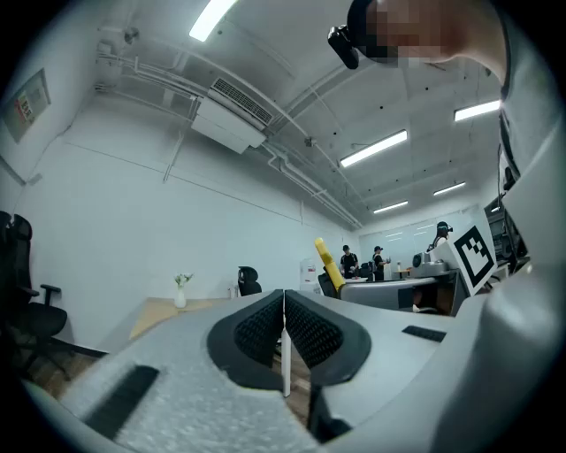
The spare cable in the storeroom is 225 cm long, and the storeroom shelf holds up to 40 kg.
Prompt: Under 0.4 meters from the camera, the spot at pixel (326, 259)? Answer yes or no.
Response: Yes

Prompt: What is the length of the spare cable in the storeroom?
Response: The spare cable is 225 cm long.

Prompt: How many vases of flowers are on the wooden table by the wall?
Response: Just one.

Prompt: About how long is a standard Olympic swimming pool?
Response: A standard Olympic swimming pool is 50 metres long.

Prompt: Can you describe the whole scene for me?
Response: This is a wide fisheye view of a white-walled office or lab, with a gripper's dark textured jaws in the foreground. A few people in dark caps or headgear are in the background near desks, and someone leans in close at the top right. Long lights, pipes and an air conditioning unit hang from the ceiling, and a vase of flowers stands on a wooden table by the wall.

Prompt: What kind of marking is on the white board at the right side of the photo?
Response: A black and white square marker pattern.

